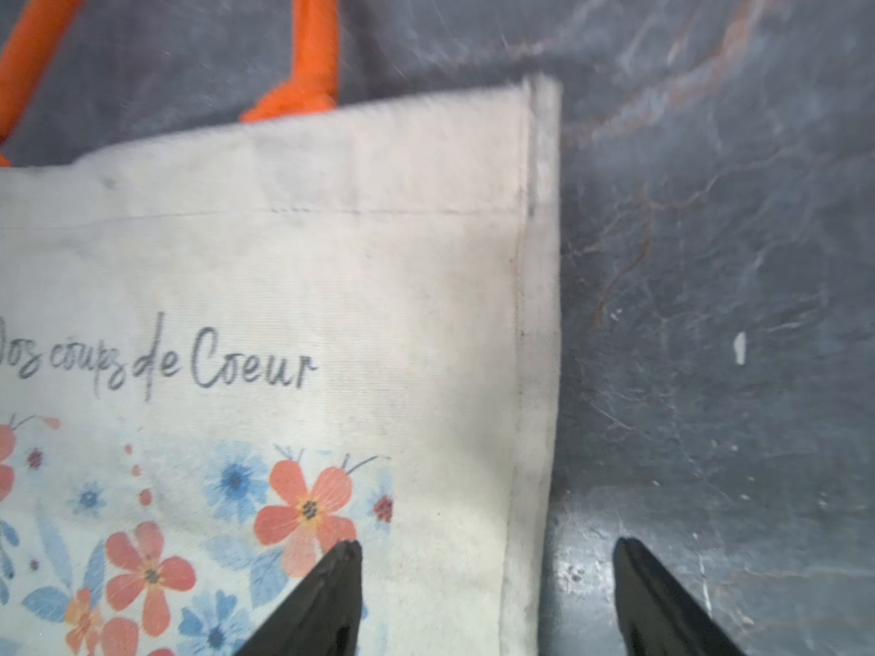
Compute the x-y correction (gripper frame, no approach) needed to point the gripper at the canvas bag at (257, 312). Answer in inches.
Shift 3.3 inches to the left and 1.4 inches up.
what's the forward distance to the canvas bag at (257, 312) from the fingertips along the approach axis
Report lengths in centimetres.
Something like 6.2 centimetres.
